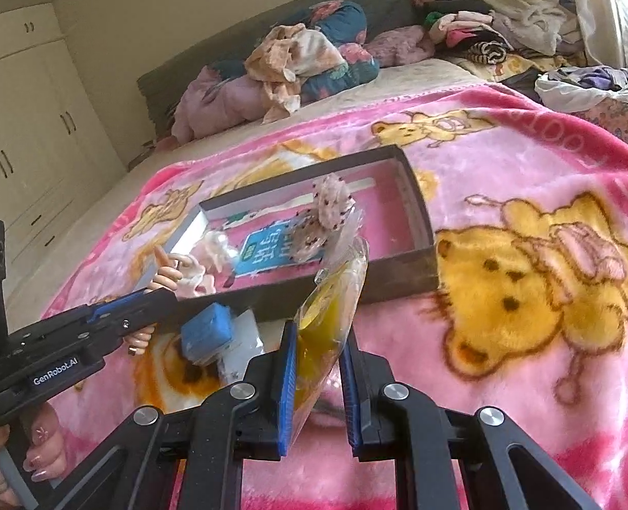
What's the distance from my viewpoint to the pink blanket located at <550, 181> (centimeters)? Looks like 26.1 cm.
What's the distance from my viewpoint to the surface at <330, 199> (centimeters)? Looks like 26.5 cm.
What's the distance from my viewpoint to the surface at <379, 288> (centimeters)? Looks like 22.3 cm.
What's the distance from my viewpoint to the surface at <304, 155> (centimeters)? Looks like 57.4 cm.
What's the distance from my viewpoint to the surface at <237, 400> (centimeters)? Looks like 7.0 cm.
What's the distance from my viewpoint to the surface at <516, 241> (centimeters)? Looks like 22.5 cm.
